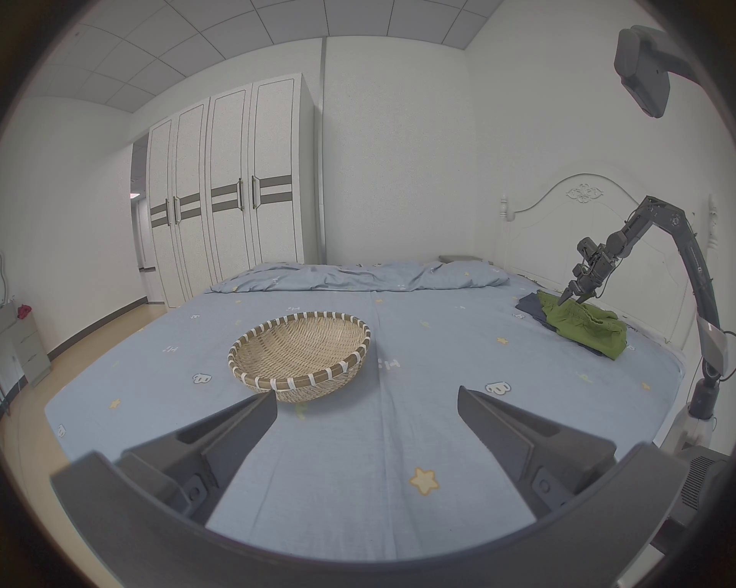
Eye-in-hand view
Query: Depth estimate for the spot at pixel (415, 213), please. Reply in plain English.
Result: Estimated at 1.81 metres.
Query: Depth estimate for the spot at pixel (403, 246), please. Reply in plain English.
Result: Estimated at 1.91 metres.
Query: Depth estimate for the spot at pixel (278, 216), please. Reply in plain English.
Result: Estimated at 1.29 metres.
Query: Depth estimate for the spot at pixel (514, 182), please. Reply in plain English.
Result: Estimated at 1.14 metres.
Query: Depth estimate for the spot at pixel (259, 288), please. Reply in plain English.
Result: Estimated at 0.91 metres.
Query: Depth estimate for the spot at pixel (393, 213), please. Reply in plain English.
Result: Estimated at 1.81 metres.
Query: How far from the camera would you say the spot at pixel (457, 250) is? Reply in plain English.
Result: 1.94 metres.
